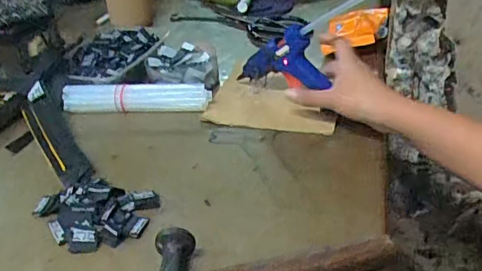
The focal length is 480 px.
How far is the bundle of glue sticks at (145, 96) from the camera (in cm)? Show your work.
Edge pixels: (62, 98), (211, 96)
True size ≈ 19.2 cm
Size in the image = √((211 − 62)² + (98 − 96)²) = 149 px
Depth = focal length × true size / size in the image = 480 × 19.2 / 149 = 61.9 cm
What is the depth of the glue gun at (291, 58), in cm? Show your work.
Edge pixels: (241, 73), (332, 85)
True size ≈ 11.1 cm
Size in the image = √((332 − 241)² + (85 − 73)²) = 92 px
Depth = focal length × true size / size in the image = 480 × 11.1 / 92 = 57.9 cm
